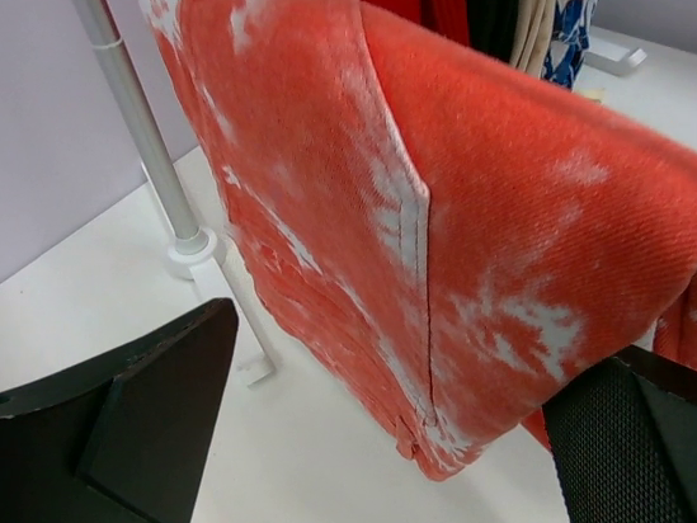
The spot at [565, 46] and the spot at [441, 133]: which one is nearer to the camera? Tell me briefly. Closer: the spot at [441, 133]
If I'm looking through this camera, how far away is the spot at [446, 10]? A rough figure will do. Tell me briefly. It's roughly 39 cm from the lens.
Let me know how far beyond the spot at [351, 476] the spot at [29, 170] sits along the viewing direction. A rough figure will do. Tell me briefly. Close to 17 cm.
